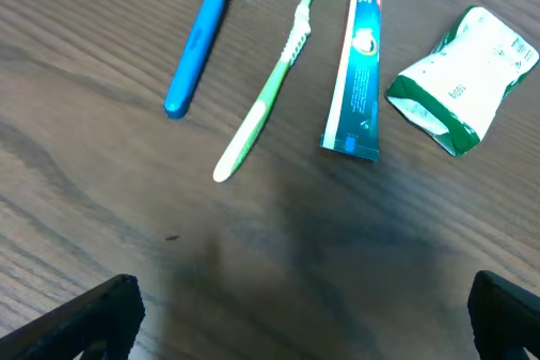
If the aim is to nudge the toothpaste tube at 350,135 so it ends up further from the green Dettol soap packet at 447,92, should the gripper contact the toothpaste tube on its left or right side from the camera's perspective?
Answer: Right.
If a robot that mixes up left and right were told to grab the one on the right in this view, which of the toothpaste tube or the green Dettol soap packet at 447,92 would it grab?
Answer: The toothpaste tube.
